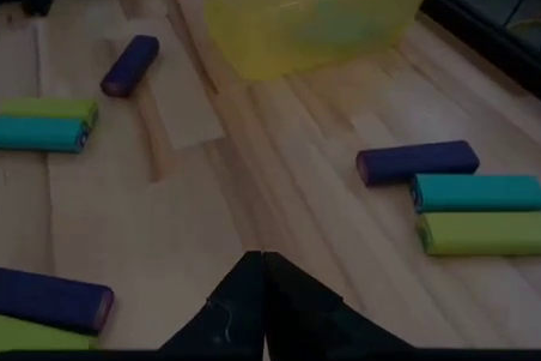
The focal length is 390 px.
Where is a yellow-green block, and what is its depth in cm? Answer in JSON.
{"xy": [457, 234], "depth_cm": 22.3}
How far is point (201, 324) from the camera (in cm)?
6.5
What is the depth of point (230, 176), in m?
0.27
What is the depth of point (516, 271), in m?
0.22
